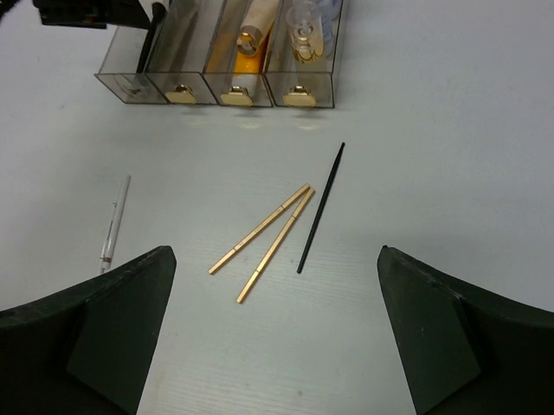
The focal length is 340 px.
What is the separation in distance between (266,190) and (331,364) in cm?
20.2

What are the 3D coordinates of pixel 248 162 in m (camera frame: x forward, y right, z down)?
(0.430, -0.033, -0.056)

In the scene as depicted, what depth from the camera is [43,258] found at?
1.474 feet

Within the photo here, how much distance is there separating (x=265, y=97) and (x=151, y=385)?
35.9cm

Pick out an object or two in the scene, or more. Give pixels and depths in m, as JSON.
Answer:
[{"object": "black pencil", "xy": [320, 207], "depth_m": 0.387}, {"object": "pale pencil", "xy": [114, 220], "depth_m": 0.442}]

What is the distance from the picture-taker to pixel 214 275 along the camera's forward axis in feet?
1.282

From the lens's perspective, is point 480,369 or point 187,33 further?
point 187,33

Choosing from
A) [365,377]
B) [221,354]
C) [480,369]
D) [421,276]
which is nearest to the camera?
[480,369]

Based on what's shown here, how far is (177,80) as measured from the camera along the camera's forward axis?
432mm

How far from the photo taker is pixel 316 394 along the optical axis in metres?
0.328

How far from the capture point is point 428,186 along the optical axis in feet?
1.216

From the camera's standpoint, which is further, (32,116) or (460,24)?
(32,116)

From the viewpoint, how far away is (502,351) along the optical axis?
6.6 cm

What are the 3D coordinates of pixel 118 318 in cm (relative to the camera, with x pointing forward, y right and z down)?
(9.8, -4.5, 3.3)

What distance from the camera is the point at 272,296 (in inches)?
14.51

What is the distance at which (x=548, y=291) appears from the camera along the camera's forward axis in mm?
314

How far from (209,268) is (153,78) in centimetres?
25.3

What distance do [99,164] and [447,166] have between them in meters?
0.451
